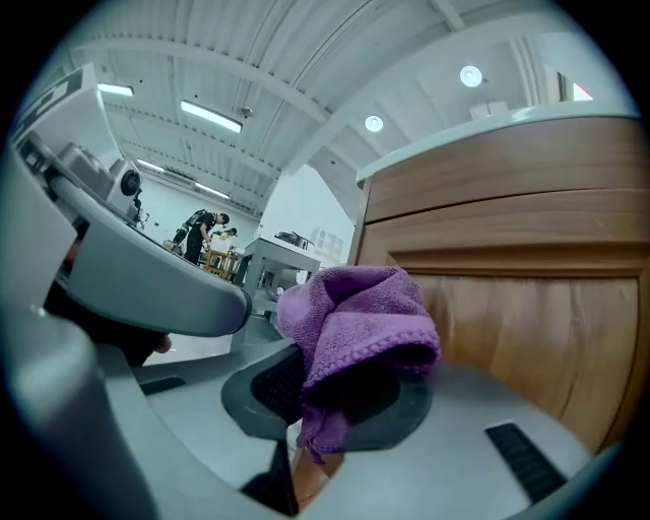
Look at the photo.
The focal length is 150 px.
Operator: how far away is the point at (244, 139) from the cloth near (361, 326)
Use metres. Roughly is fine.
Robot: The distance is about 3.7 metres.
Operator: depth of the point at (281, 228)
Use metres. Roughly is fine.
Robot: Maybe 3.2 metres.
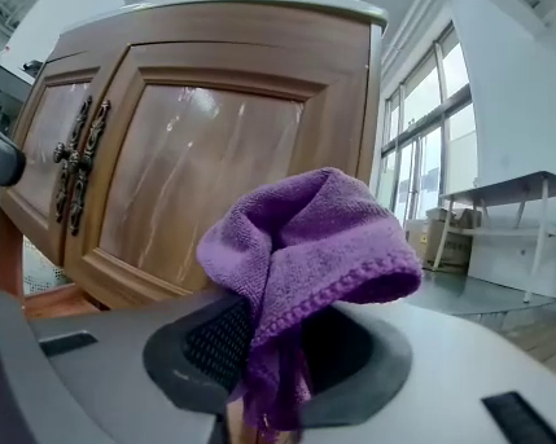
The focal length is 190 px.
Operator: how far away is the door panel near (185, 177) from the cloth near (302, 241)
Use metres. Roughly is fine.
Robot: The distance is about 0.1 metres.
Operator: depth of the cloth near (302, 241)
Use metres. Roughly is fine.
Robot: Maybe 0.1 metres.
